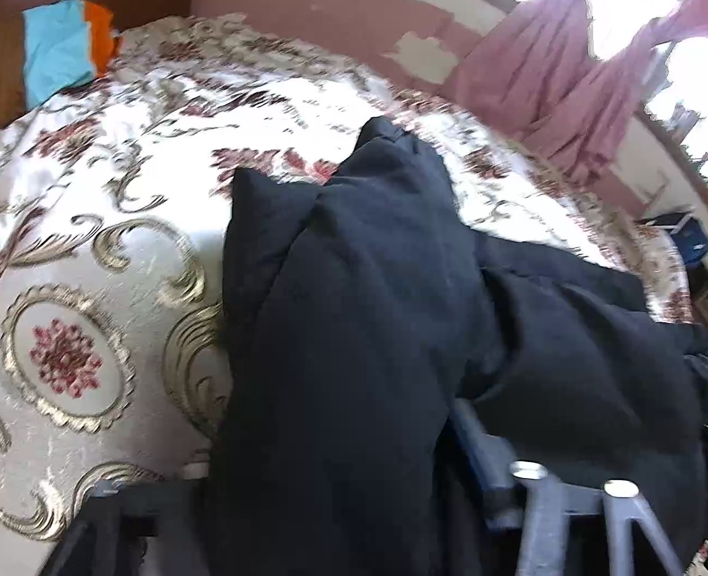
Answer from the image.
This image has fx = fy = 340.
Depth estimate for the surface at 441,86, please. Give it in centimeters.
About 102.1 cm.
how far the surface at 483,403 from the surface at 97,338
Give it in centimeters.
My estimate is 17.9 cm.
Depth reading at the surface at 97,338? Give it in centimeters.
It's 13.0 cm away.
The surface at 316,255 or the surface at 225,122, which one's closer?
The surface at 316,255.
